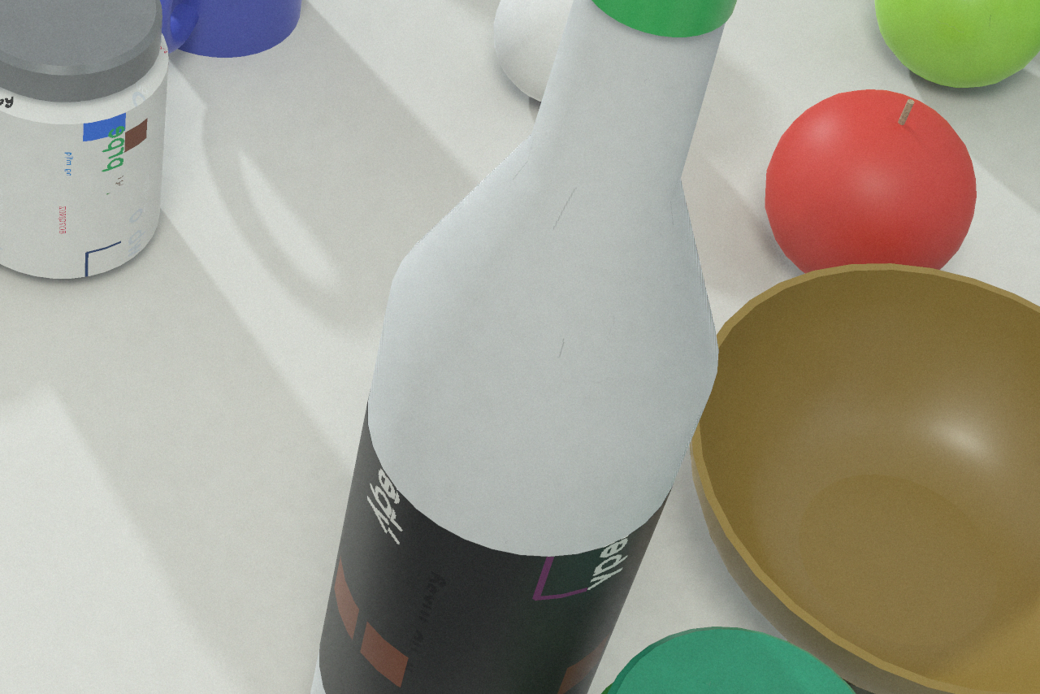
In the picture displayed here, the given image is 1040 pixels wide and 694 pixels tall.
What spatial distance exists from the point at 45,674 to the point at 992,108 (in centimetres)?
46.9

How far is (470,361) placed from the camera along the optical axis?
0.396 metres

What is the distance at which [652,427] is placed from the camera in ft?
1.329

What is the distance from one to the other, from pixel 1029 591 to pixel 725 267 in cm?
16.7

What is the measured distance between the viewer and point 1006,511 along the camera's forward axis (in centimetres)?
65.2

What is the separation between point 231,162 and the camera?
70.2cm

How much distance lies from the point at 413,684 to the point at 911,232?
28.3 centimetres

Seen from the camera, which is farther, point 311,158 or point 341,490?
point 311,158

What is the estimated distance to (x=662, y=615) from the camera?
0.606 meters

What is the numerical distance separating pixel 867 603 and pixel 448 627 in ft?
0.694

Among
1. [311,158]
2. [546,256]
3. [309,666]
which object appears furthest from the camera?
[311,158]

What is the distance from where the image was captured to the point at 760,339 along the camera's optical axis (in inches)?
25.02

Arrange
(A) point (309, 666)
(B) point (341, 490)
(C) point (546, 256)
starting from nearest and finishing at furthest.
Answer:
(C) point (546, 256) < (A) point (309, 666) < (B) point (341, 490)

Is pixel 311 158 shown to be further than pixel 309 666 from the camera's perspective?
Yes

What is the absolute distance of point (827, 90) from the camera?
0.794m

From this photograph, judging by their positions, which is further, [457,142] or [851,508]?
[457,142]

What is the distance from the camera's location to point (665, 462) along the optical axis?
1.376ft

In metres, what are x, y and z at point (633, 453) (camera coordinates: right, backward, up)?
(0.024, -0.405, -0.023)

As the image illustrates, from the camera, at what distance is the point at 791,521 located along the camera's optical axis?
635mm

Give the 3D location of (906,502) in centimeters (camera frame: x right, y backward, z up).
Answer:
(13.3, -65.0, -5.4)

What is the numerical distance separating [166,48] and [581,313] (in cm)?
28.2

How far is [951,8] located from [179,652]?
1.340 ft

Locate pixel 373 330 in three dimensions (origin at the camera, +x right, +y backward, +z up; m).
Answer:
(-0.051, -0.662, 0.006)
